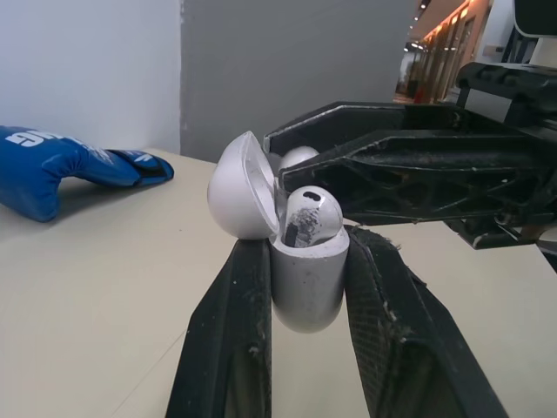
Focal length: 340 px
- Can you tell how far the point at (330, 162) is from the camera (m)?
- approximately 0.088 meters
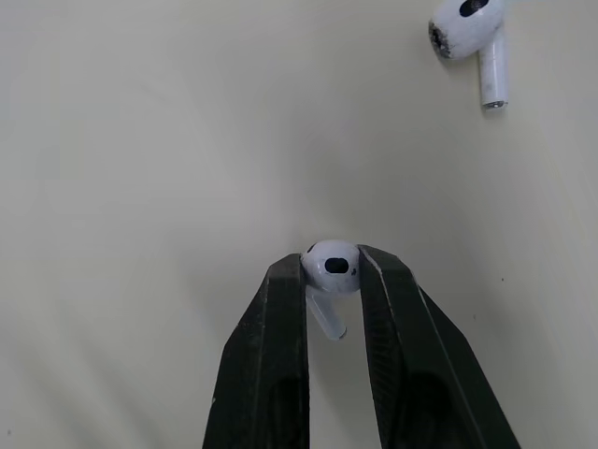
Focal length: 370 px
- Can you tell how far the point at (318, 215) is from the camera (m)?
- approximately 0.105 meters
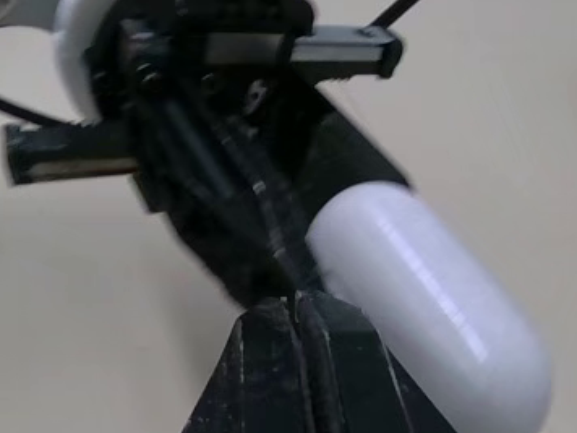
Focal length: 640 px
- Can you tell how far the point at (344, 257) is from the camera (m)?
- approximately 0.111 meters
